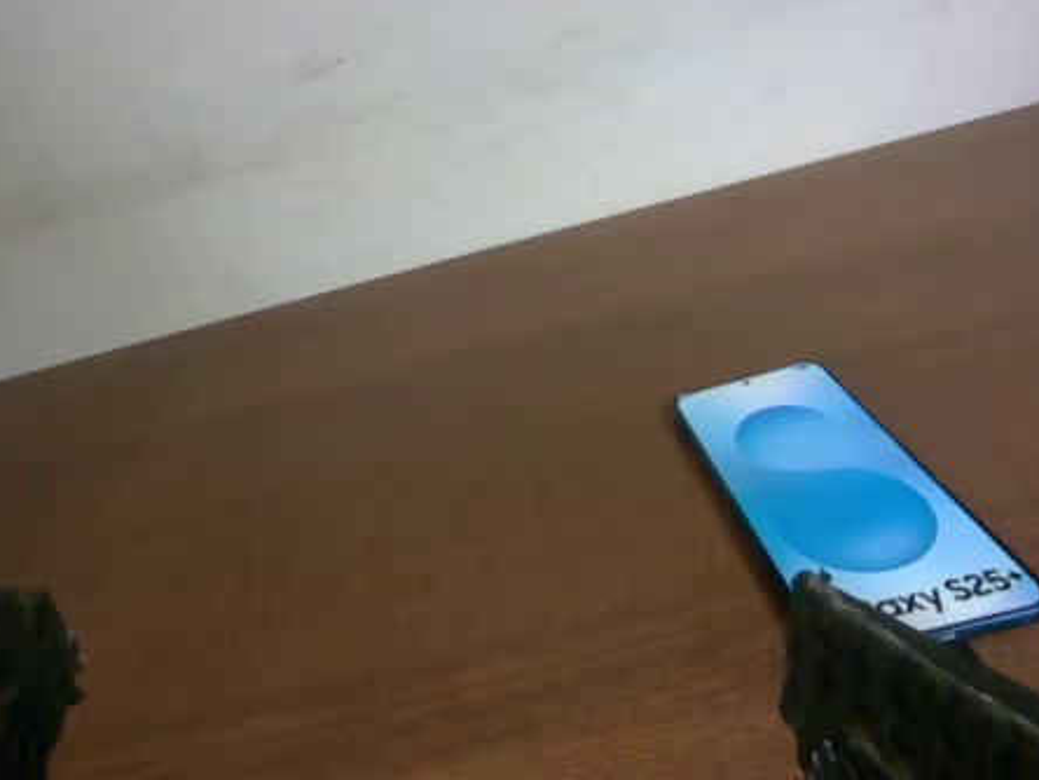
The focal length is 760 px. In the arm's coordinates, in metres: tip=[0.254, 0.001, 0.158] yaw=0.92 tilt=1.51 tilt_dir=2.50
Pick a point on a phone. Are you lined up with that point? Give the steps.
Phone: at (848, 511)
Going straight down, the gripper lands: below the picture
Error right in the picture: about 0.127 m
Error up in the picture: about 0.161 m
Picture right, in the arm's axes = (cos(yaw), sin(yaw)) = (cos(0.92), sin(0.92)) = (0.606, 0.796)
Picture up, in the arm's axes = (-sin(yaw), cos(yaw)) = (-0.796, 0.606)
Move = error right * picture right + error up * picture up = 0.127 * (0.606, 0.796) + 0.161 * (-0.796, 0.606) = (-0.051, 0.199) m
Goal = tip + move = (0.254, 0.001) + (-0.051, 0.199) = (0.203, 0.200) m
Length of the move = sqrt((-0.051)^2 + 0.199^2) = 0.205 m
Lined up (within 0.02 m)? 0.205 >= 0.02, so no
